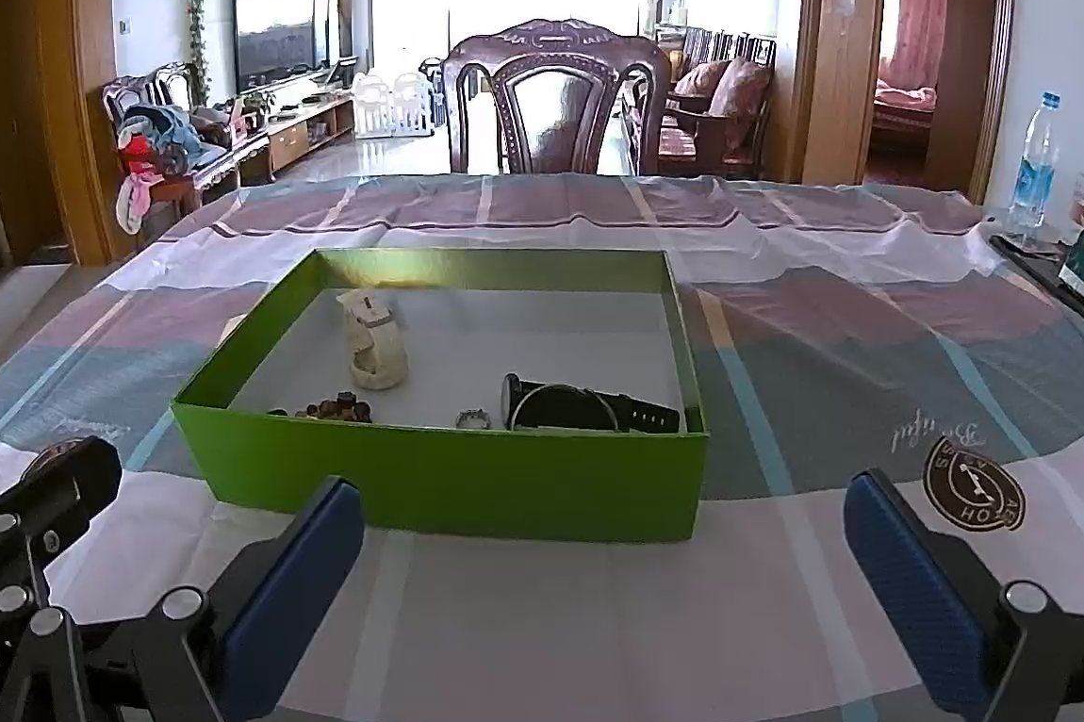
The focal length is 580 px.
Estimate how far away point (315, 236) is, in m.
0.623
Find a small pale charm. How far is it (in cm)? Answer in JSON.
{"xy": [377, 349], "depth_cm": 35.2}
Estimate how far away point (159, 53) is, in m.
2.540
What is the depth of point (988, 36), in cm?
231.4
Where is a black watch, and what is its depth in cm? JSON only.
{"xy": [529, 404], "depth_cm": 32.1}
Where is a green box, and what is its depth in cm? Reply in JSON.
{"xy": [435, 481], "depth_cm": 25.2}
